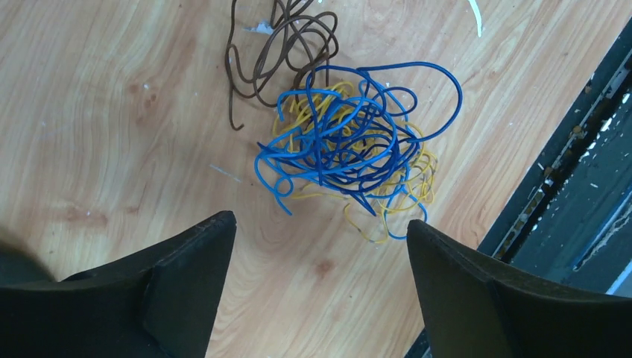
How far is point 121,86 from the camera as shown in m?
0.188

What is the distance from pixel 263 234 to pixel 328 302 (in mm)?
82

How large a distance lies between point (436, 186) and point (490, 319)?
0.179m

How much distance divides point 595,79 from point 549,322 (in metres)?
0.281

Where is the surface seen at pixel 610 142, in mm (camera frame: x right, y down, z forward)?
(236, -33, 260)

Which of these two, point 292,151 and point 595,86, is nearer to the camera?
point 292,151

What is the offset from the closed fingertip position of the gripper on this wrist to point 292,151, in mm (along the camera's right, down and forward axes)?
(-18, -38, 59)

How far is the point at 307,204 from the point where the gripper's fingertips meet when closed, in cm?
8.3

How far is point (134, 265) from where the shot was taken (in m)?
0.085

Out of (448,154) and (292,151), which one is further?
(448,154)

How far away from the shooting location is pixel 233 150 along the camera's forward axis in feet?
0.692

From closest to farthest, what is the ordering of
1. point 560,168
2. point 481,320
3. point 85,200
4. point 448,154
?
1. point 481,320
2. point 85,200
3. point 448,154
4. point 560,168

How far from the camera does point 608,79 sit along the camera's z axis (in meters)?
0.250

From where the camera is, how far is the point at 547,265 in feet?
0.945

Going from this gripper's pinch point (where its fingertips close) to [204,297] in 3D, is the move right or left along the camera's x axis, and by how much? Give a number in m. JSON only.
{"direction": "left", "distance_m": 0.041}

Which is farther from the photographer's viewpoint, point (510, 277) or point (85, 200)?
point (85, 200)

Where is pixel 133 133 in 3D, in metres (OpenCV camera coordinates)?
(-0.117, -0.030, 0.197)

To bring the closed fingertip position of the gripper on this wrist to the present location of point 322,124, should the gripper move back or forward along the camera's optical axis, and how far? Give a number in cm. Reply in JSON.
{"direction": "forward", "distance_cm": 4.7}

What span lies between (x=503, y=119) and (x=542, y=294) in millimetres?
205

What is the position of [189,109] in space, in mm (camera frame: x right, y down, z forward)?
(-82, -45, 198)

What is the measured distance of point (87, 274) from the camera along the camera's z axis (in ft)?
0.253

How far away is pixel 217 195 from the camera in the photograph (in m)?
0.218

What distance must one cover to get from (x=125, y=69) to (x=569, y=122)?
33.1cm

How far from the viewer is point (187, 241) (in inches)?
4.15

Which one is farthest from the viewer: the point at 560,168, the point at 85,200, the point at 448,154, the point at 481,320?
the point at 560,168

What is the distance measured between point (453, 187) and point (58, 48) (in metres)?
0.270

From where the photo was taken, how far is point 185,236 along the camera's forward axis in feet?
0.358
